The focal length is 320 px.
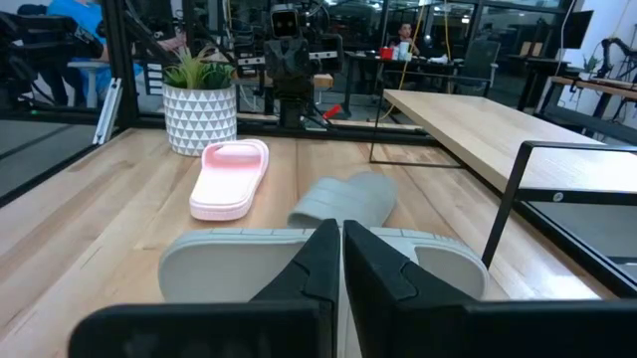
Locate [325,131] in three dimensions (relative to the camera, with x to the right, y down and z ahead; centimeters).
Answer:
(2.1, -10.4, 76.1)

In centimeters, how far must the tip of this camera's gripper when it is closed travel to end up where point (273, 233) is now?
15.9

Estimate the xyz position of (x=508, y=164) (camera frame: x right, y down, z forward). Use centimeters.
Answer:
(15.7, -1.0, 26.7)

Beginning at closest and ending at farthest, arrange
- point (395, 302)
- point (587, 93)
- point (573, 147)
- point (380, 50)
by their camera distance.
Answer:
point (395, 302), point (573, 147), point (587, 93), point (380, 50)

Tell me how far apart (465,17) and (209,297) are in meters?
4.68

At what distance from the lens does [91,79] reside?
30.60 inches

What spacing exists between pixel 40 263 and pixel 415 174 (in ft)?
1.84

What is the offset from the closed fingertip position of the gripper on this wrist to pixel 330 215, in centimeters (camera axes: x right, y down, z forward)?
(0.5, 2.5, 25.4)

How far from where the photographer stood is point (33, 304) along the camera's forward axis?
0.28 m

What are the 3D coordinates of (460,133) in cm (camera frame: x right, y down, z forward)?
(15.5, -4.6, 35.2)

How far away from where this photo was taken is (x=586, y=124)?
9.364 feet

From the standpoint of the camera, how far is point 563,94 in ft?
10.64

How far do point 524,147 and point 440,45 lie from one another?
4.50 meters

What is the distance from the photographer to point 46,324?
269 mm

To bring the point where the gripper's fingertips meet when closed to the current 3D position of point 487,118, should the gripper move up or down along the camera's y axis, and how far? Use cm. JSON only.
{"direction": "up", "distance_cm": 9.7}

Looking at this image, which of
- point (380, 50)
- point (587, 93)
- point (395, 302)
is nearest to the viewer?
point (395, 302)

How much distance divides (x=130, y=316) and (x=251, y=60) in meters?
0.61

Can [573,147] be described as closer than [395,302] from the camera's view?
No

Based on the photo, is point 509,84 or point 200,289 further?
point 509,84

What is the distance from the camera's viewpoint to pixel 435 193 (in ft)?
1.83

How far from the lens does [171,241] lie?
379 millimetres

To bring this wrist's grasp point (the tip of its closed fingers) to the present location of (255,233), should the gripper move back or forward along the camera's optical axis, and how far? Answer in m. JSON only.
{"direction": "forward", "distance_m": 0.148}

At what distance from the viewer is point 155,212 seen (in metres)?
0.43

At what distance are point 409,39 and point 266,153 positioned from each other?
398.8cm

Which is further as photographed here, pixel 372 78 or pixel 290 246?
pixel 372 78

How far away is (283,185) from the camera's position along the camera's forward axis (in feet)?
1.76

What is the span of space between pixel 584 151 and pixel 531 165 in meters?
0.05
